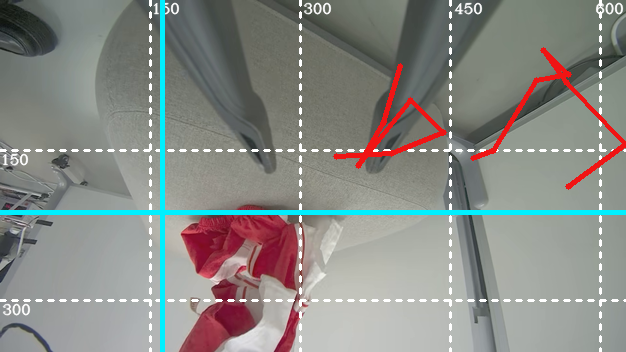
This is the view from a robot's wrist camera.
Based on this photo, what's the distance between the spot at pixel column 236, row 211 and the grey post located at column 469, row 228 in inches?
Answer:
23
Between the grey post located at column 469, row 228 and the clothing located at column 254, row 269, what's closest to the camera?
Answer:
clothing
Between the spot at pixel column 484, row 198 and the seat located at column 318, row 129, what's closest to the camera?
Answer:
seat located at column 318, row 129
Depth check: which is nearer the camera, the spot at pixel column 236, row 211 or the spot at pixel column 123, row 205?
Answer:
spot at pixel column 236, row 211
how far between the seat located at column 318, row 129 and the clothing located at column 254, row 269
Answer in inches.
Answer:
9
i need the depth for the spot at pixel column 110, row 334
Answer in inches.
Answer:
38
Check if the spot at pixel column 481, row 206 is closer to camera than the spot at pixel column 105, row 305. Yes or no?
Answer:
yes
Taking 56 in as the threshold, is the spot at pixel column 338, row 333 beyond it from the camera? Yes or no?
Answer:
no
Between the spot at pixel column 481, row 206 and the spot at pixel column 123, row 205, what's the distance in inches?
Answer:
61
